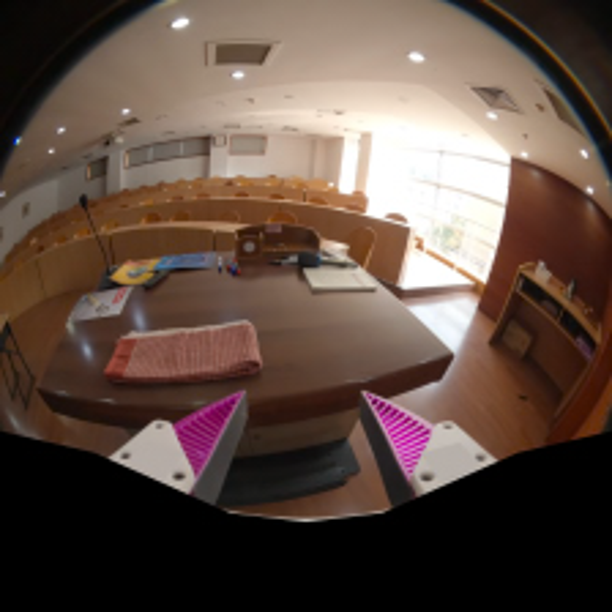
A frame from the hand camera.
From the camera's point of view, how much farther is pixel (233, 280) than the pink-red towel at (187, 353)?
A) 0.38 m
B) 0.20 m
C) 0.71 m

A)

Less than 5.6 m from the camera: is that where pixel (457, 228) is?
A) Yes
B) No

A)

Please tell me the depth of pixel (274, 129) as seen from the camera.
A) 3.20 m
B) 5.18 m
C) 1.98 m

B)

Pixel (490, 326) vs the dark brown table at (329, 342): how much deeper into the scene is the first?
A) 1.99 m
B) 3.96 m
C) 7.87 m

A)

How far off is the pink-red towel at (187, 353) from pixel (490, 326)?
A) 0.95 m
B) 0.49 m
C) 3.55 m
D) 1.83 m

C)

